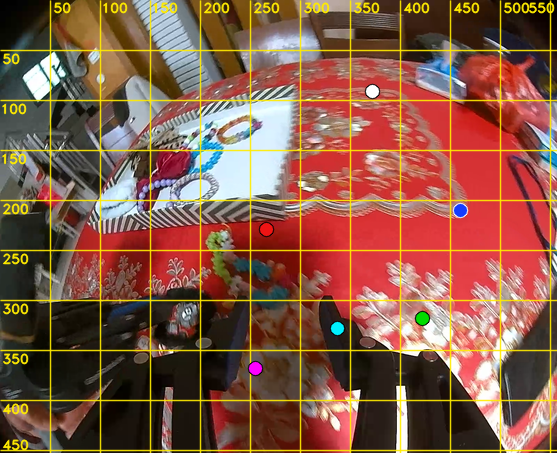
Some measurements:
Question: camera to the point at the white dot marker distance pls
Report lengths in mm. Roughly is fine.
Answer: ~274 mm

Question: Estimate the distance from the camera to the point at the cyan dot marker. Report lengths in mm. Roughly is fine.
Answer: ~87 mm

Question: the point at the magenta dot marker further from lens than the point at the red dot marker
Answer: No

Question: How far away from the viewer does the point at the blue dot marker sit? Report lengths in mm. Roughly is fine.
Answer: ~151 mm

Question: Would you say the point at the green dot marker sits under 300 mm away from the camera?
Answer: Yes

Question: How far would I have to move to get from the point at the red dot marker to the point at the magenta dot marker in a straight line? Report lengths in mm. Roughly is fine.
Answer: ~117 mm

